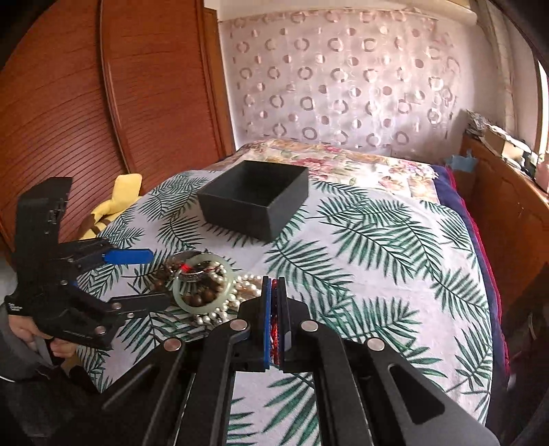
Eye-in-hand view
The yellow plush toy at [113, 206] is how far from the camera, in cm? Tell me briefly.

The yellow plush toy at [113, 206] is at a depth of 56.1 centimeters.

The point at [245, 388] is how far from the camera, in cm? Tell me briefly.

The point at [245, 388] is at a depth of 14.2 centimeters.

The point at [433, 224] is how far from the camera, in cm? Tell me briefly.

The point at [433, 224] is at a depth of 26.7 centimeters.

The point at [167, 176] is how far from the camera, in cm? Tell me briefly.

The point at [167, 176] is at a depth of 103.6 centimeters.

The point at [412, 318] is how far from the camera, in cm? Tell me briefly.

The point at [412, 318] is at a depth of 16.7 centimeters.

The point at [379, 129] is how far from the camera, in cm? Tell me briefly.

The point at [379, 129] is at a depth of 165.2 centimeters.

